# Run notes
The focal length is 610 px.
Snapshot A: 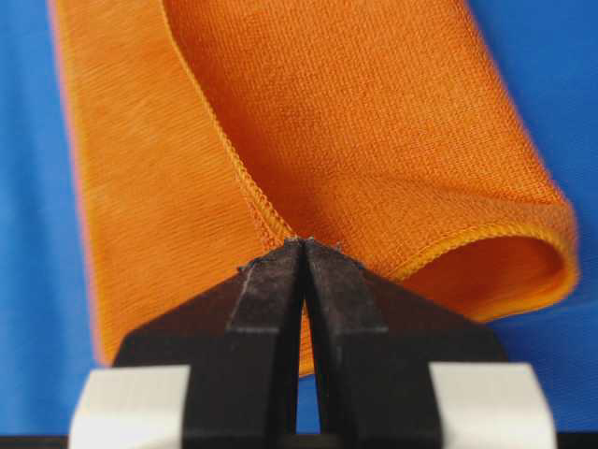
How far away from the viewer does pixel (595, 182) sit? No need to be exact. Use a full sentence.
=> Seen from the camera, pixel (595, 182) lies at a depth of 0.20 m.
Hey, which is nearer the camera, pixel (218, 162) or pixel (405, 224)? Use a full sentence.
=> Between pixel (218, 162) and pixel (405, 224), the one that comes first in depth is pixel (405, 224).
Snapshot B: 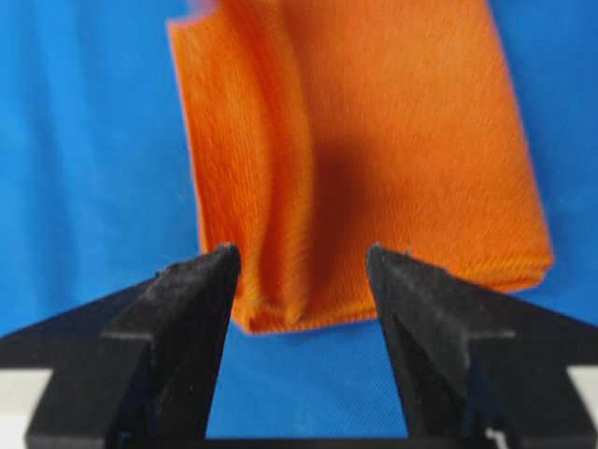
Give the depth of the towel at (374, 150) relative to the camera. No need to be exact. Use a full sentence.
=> The towel at (374, 150) has a depth from the camera of 0.26 m.
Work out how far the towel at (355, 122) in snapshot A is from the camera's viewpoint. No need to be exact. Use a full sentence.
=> The camera is separated from the towel at (355, 122) in snapshot A by 0.21 m.
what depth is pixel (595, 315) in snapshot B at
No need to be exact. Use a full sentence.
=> The z-distance from the camera to pixel (595, 315) in snapshot B is 0.25 m.
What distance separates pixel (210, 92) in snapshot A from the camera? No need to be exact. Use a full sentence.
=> Along the camera's viewing axis, pixel (210, 92) in snapshot A is 0.22 m out.
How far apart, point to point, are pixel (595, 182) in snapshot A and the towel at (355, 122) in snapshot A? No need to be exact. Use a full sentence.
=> The distance from pixel (595, 182) in snapshot A to the towel at (355, 122) in snapshot A is 0.08 m.
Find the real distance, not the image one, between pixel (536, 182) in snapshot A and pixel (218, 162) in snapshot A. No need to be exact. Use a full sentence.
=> The Euclidean distance from pixel (536, 182) in snapshot A to pixel (218, 162) in snapshot A measures 0.11 m.
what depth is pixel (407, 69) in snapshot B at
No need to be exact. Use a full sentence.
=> From where the picture was taken, pixel (407, 69) in snapshot B is about 0.27 m away.
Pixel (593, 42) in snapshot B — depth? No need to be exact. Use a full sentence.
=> The distance from the camera to pixel (593, 42) in snapshot B is 0.27 m.
